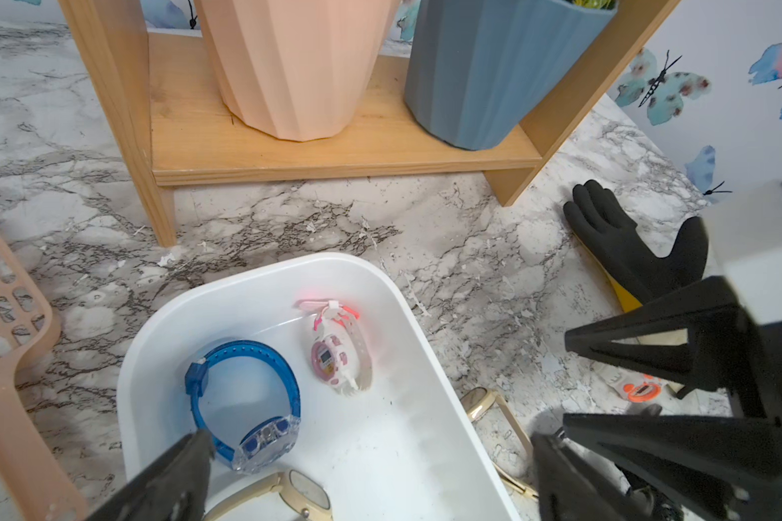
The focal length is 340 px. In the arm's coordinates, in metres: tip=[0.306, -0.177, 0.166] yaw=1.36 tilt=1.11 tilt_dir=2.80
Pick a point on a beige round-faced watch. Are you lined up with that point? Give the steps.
Beige round-faced watch: pixel (305, 496)
Where the gripper would land if lowered straight down: (311, 485)
Gap right in the picture ≈ -0.005 m
Gap up in the picture ≈ -0.005 m
Picture right, in the arm's axes = (cos(yaw), sin(yaw)) = (cos(1.36), sin(1.36)) = (0.209, 0.978)
Picture up, in the arm's axes = (-sin(yaw), cos(yaw)) = (-0.978, 0.209)
Move = gap right × picture right + gap up × picture up = -0.005 × (0.209, 0.978) + (-0.005) × (-0.978, 0.209) = (0.004, -0.006) m
Goal = tip + move = (0.306, -0.177) + (0.004, -0.006) = (0.310, -0.183) m
Length of the move = √(0.004² + (-0.006)²) = 0.007 m
Lined up (within 0.02 m)? 0.007 < 0.02, so yes
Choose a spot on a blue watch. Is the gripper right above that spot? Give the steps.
Blue watch: pixel (268, 442)
Where the gripper would land if lowered straight down: (311, 485)
Gap right in the picture ≈ -0.028 m
Gap up in the picture ≈ 0.017 m
Picture right, in the arm's axes = (cos(yaw), sin(yaw)) = (cos(1.36), sin(1.36)) = (0.209, 0.978)
Picture up, in the arm's axes = (-sin(yaw), cos(yaw)) = (-0.978, 0.209)
Move = gap right × picture right + gap up × picture up = -0.028 × (0.209, 0.978) + 0.017 × (-0.978, 0.209) = (-0.022, -0.024) m
Goal = tip + move = (0.306, -0.177) + (-0.022, -0.024) = (0.284, -0.201) m
Length of the move = √((-0.022)² + (-0.024)²) = 0.033 m
Lined up (within 0.02 m)? 0.033 ≥ 0.02, so no
